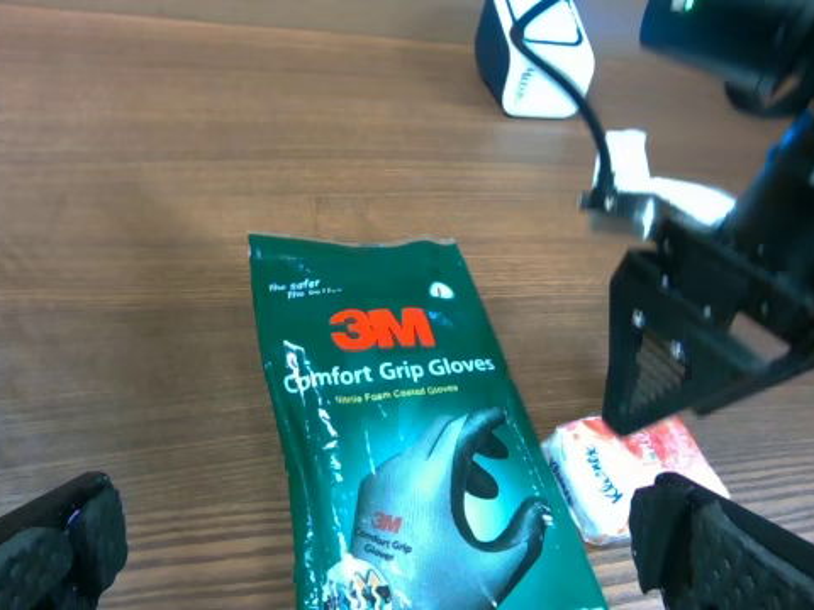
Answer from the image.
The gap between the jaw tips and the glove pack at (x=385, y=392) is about eighteen centimetres.
